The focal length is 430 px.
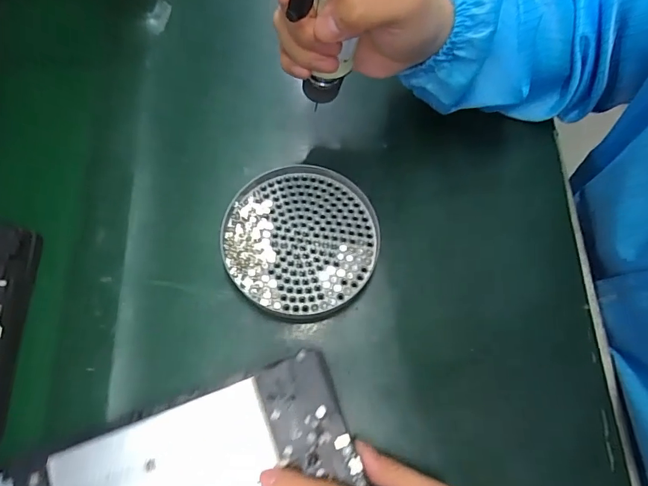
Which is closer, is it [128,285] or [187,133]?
[128,285]

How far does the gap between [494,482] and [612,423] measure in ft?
0.294

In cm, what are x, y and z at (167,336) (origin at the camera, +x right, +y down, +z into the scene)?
(-11.1, 6.6, 30.2)

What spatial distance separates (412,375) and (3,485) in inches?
10.34

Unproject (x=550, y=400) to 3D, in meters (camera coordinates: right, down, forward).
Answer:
(0.155, 0.109, 0.308)

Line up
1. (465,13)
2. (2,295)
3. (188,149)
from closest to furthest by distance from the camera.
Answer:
(465,13) < (2,295) < (188,149)

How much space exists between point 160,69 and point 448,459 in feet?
1.272

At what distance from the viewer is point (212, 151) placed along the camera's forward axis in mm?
356

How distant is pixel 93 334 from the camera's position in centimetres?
30.2

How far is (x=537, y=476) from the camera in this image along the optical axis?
0.969 ft

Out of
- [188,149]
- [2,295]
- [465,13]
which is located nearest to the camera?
[465,13]

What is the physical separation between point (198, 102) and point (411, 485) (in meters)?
0.328

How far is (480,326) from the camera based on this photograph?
0.318m

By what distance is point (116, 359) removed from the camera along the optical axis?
0.293m

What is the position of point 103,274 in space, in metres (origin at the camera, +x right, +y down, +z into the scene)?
(-0.166, 0.023, 0.317)

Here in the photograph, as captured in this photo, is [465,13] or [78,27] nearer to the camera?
[465,13]

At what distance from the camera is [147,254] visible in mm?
322

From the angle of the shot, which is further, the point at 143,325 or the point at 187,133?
the point at 187,133

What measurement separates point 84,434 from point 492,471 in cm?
26.6

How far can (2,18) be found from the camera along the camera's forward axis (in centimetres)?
41.8

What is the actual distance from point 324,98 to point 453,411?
0.233m

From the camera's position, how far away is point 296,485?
9.70 inches

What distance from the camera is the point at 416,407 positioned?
0.301 metres
